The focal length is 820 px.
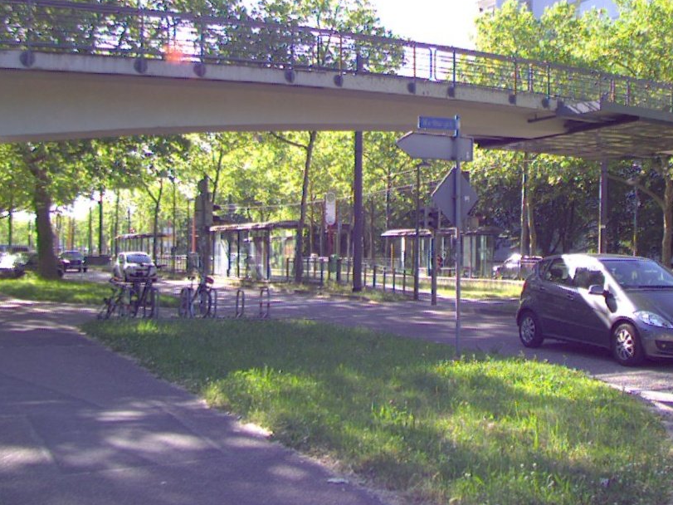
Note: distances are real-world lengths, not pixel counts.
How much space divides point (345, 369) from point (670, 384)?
3.93m

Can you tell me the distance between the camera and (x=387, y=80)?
19.5m

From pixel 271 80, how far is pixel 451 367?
10178 mm

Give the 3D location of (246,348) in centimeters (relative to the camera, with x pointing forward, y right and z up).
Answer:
(1140, -121, -127)

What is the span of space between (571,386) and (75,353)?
6701 millimetres

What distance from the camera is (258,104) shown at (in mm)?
19084

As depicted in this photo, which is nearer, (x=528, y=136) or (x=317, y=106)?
(x=317, y=106)

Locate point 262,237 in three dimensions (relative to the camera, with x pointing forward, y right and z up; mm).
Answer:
(38532, -3413, 691)

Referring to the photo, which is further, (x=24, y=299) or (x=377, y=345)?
(x=24, y=299)

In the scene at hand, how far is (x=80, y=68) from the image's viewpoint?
15.7 meters

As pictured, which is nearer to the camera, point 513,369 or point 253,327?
point 513,369

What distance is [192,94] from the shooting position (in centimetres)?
1825

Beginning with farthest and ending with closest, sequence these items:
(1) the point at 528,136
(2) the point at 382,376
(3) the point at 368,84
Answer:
(1) the point at 528,136 > (3) the point at 368,84 > (2) the point at 382,376

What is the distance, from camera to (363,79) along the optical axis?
1916cm

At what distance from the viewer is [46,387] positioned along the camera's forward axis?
28.4 feet

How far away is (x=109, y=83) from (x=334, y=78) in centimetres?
492

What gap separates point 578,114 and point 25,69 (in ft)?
46.7

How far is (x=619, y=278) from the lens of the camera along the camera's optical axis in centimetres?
1221

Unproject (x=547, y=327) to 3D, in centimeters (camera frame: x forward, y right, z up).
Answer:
(1375, 356, -122)

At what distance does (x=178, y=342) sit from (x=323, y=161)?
4686cm

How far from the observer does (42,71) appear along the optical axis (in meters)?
16.2

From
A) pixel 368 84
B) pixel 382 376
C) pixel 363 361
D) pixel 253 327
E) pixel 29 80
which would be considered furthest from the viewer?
pixel 368 84

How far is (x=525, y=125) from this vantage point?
23.5m
